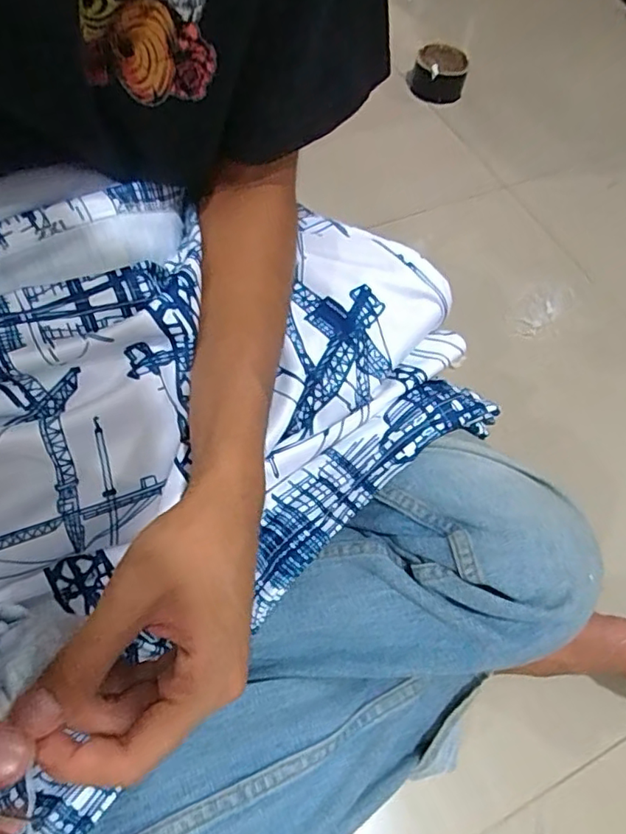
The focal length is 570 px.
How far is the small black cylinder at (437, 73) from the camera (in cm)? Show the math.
Endpoints: (407, 74), (467, 74)
True size: about 9.6 cm
Size in pixels = 467 - 407 = 60 px
Distance from the camera = focal length * true size / size in pixels = 570 * 9.6 / 60 = 91.2 cm
